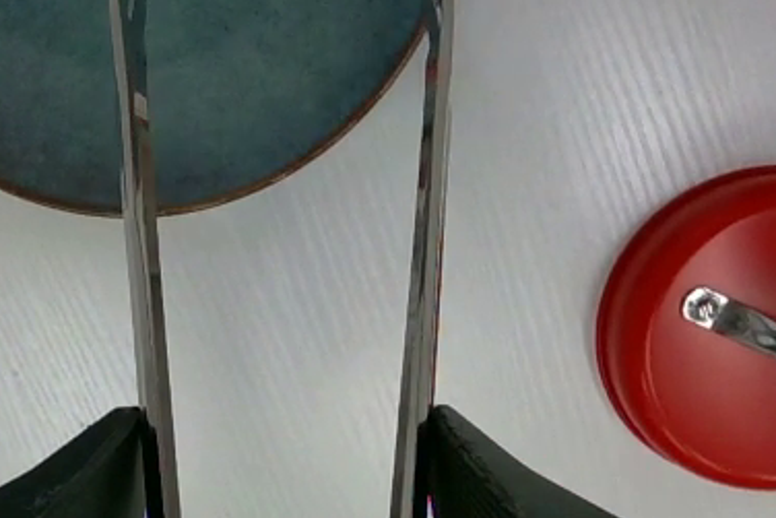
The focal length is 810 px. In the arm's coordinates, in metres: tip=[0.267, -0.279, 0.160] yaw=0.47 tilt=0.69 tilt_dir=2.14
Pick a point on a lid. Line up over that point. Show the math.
Lid: pixel (764, 312)
Spot straight below the gripper: (320, 303)
Offset right in the image ≈ 0.141 m
Offset up in the image ≈ 0.001 m
Image right, in the arm's axes = (cos(yaw), sin(yaw)) = (cos(0.47), sin(0.47)) = (0.892, 0.453)
Image up, in the arm's axes = (-sin(yaw), cos(yaw)) = (-0.453, 0.892)
Move = offset right × image right + offset up × image up = 0.141 × (0.892, 0.453) + 0.001 × (-0.453, 0.892) = (0.125, 0.065) m
New position = tip + move = (0.267, -0.279) + (0.125, 0.065) = (0.392, -0.214) m
Length of the move = √(0.125² + 0.065²) = 0.141 m
Lined up to begin with (within 0.02 m)? 0.141 ≥ 0.02, so no
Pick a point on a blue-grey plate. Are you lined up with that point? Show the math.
Blue-grey plate: pixel (287, 11)
Spot straight below the gripper: (320, 303)
Offset right in the image ≈ -0.009 m
Offset up in the image ≈ 0.097 m
Image right, in the arm's axes = (cos(yaw), sin(yaw)) = (cos(0.47), sin(0.47)) = (0.892, 0.453)
Image up, in the arm's axes = (-sin(yaw), cos(yaw)) = (-0.453, 0.892)
Move = offset right × image right + offset up × image up = -0.009 × (0.892, 0.453) + 0.097 × (-0.453, 0.892) = (-0.052, 0.082) m
New position = tip + move = (0.267, -0.279) + (-0.052, 0.082) = (0.215, -0.197) m
Length of the move = √((-0.052)² + 0.082²) = 0.097 m
Lined up (within 0.02 m)? 0.097 ≥ 0.02, so no
